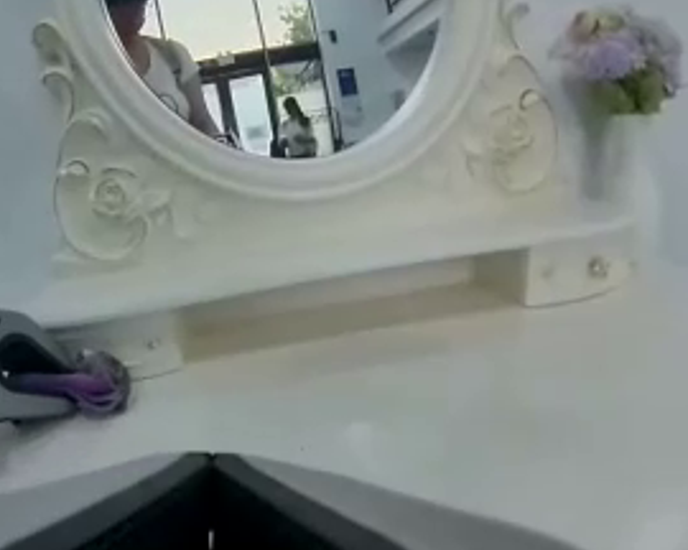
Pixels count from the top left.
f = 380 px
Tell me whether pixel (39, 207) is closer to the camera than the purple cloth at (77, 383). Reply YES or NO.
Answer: NO
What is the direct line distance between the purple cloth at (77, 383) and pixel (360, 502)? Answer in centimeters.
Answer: 31.4 centimeters
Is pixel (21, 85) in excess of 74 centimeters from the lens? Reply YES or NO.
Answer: NO
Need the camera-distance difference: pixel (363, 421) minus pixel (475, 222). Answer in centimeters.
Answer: -18.8 centimeters
